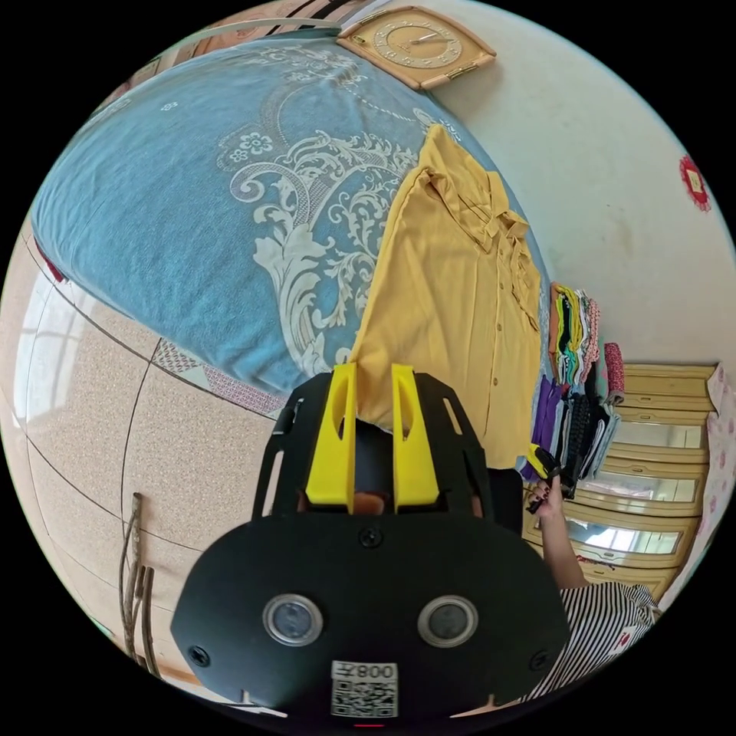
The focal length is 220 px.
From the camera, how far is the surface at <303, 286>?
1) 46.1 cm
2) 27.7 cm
2) 27.7 cm

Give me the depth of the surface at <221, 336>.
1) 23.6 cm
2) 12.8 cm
1) 23.6 cm

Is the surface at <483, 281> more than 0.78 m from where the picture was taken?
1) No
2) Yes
1) No

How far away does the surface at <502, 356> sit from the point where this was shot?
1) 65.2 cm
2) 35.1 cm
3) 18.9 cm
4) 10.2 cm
1) 65.2 cm

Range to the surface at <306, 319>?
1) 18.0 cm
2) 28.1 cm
2) 28.1 cm

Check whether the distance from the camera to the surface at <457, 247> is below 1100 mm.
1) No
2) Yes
2) Yes

